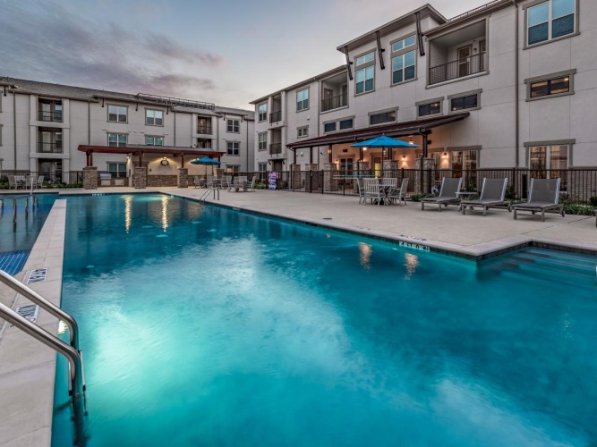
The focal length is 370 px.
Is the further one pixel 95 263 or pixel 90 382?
pixel 95 263

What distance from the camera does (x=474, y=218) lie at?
10276mm

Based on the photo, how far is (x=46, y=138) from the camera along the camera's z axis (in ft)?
108

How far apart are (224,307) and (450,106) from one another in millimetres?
18650

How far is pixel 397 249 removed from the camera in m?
7.22

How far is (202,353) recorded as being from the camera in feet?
11.1

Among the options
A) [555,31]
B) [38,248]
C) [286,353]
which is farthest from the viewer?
[555,31]

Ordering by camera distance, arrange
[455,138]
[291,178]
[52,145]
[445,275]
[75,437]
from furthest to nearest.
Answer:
1. [52,145]
2. [291,178]
3. [455,138]
4. [445,275]
5. [75,437]

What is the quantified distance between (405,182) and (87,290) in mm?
12157

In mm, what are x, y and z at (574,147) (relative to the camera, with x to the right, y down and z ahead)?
(11357, -3151, 14703)

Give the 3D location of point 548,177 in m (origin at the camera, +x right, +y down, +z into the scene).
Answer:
(11.01, -2.03, 15.77)

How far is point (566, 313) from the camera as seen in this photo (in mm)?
4085

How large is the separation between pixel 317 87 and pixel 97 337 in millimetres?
28207

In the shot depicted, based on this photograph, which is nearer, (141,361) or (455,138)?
(141,361)

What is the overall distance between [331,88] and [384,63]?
7167 mm

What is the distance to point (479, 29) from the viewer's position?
1840 centimetres

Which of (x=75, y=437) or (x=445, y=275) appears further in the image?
(x=445, y=275)

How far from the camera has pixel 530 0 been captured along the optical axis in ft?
51.9

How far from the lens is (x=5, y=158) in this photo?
30788mm

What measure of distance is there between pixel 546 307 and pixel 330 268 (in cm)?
307

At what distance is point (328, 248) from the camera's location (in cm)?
767

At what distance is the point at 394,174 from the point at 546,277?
13.5 meters

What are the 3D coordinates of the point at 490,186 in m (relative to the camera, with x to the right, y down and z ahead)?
(6.27, -1.22, 11.77)
